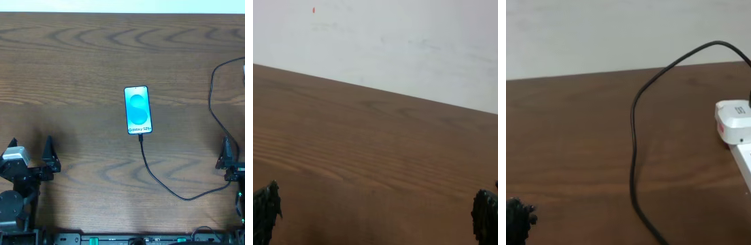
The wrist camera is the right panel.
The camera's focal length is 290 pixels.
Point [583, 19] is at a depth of 22.2 in.
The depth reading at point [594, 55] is 23.8 in.
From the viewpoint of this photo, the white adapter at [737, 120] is 13.0 in away.
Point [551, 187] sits 13.8 in from the camera.
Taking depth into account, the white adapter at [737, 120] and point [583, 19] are 14.8 in apart.
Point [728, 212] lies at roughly 11.4 in from the camera.
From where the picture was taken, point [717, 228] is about 10.9 in away.
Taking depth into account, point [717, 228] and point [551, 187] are 7.6 in apart.
